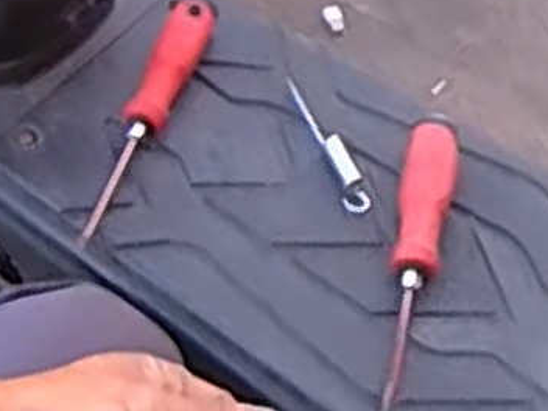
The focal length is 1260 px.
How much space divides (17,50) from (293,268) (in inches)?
8.82

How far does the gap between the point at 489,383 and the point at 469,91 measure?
0.603m

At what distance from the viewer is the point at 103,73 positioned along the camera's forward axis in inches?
32.73

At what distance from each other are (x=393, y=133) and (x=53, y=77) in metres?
0.225

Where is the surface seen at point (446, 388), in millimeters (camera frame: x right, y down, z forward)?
(93, 100, 711)

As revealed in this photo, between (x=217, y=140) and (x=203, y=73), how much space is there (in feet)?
0.184

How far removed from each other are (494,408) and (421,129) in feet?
0.593

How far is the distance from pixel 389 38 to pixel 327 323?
0.634m

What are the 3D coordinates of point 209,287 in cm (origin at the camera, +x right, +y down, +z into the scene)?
(-3.8, 4.7, 73.7)

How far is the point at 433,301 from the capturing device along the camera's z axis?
2.439 ft

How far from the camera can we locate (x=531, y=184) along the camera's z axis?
815 mm

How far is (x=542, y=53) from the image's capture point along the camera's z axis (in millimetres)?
1295

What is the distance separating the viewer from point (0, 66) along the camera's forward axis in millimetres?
799

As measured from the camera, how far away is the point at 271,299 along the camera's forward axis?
2.407ft

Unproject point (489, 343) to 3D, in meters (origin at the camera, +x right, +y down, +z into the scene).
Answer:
(0.120, 0.077, 0.731)

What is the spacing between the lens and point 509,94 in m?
1.271

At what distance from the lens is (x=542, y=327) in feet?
2.439

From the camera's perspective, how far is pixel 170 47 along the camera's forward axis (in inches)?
31.81
